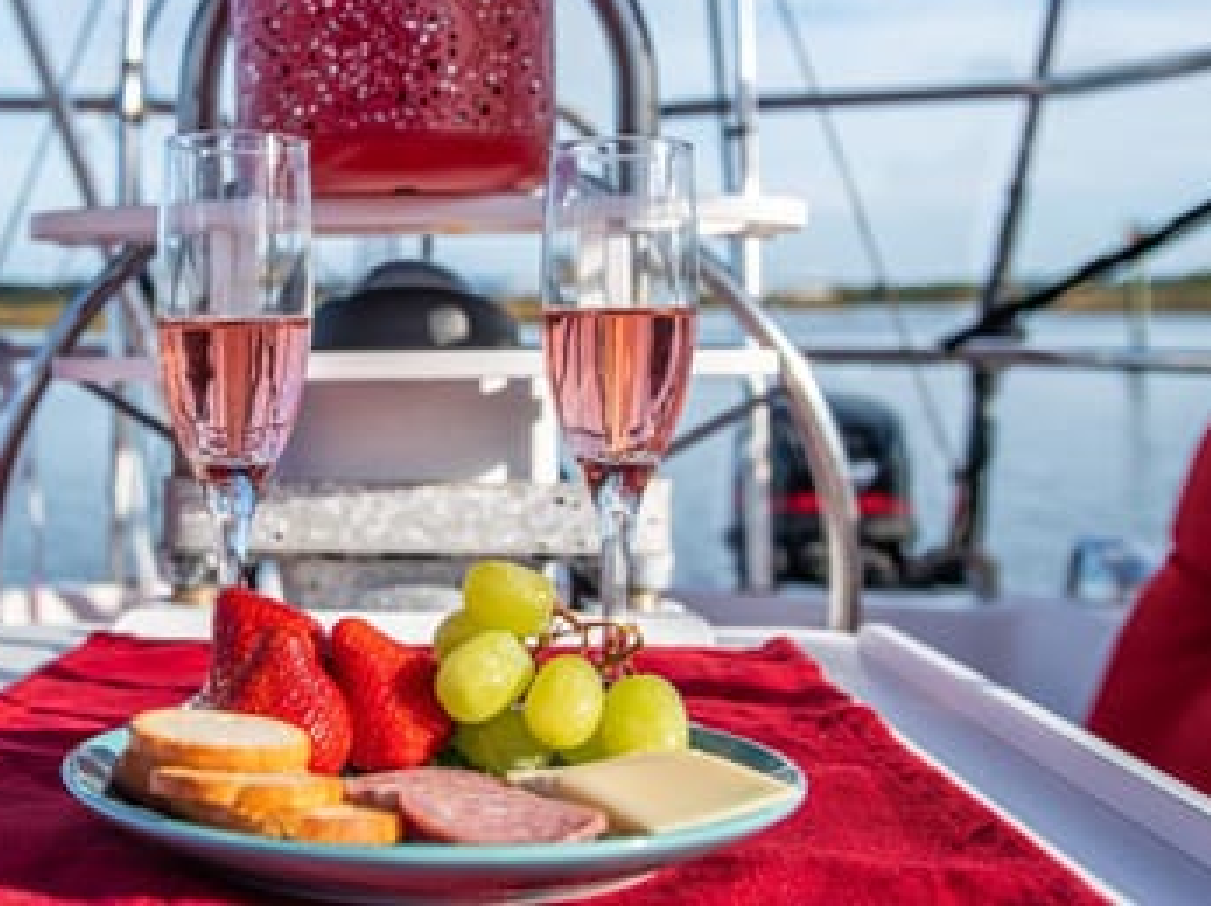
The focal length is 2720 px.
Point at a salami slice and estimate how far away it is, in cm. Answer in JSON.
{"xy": [474, 806], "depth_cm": 73.3}
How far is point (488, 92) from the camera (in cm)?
123.0
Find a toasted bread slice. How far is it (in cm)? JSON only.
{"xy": [299, 820], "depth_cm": 70.4}
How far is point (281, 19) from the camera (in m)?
1.230
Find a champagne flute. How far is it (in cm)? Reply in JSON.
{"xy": [621, 323], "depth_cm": 91.0}
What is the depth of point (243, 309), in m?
0.899
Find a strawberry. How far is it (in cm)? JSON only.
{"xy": [292, 694], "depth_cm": 79.4}
